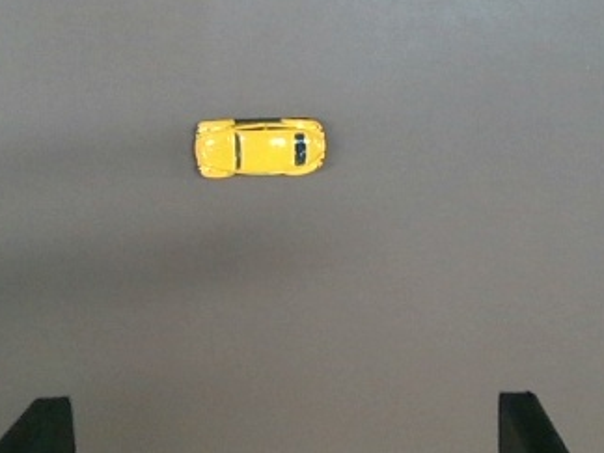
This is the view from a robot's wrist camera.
The car @ 260,148 appears at a camera distance of 56 cm.
As far as I can tell, the spot at pixel 416,219 is 61 cm from the camera.
In camera coordinates, the spot at pixel 6,330 has a depth of 65 cm.
